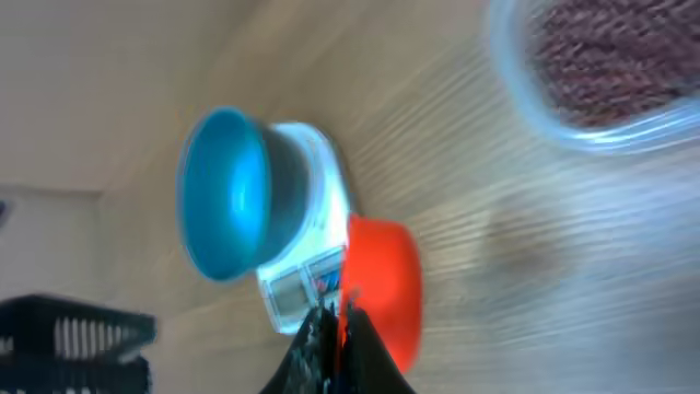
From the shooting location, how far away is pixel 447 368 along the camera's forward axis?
0.287 m

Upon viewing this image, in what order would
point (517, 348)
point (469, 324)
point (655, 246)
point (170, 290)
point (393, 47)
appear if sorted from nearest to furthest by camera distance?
point (655, 246) → point (517, 348) → point (469, 324) → point (393, 47) → point (170, 290)

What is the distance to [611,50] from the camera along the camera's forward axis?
0.185 m

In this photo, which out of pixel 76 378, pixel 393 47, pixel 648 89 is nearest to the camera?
pixel 76 378

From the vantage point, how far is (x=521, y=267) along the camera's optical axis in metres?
0.253

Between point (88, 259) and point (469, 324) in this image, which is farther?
point (88, 259)

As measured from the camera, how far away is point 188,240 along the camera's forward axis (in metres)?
0.383

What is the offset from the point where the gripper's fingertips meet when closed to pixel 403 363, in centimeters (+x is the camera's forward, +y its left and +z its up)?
(2.5, -1.9, -2.2)

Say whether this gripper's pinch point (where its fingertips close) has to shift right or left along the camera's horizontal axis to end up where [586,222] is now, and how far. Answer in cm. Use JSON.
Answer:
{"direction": "right", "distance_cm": 15.5}

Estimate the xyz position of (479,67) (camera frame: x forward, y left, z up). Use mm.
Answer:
(280, -105, 101)

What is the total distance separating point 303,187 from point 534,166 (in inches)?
7.54

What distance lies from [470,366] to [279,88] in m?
0.370

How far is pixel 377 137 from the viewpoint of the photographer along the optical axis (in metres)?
0.343

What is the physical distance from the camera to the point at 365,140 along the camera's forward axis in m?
0.353

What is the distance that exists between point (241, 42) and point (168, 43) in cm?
11.5

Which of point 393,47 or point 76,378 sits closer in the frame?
point 76,378

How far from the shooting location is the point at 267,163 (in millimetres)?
291

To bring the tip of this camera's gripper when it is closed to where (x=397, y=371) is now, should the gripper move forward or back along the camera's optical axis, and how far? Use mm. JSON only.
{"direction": "back", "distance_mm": 34}

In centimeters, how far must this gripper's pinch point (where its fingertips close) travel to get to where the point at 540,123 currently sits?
15.3

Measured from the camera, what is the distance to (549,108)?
0.610 ft

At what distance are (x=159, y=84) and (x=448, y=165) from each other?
0.543 metres

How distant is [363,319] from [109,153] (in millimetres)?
872

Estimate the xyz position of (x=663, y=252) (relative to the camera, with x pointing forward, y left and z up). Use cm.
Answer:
(20.3, -18.2, -3.3)

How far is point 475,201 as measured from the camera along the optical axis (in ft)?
0.911

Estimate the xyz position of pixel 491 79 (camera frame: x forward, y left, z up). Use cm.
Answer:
(27.3, -11.1, 8.9)

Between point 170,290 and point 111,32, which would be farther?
point 170,290

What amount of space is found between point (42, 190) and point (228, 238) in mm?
755
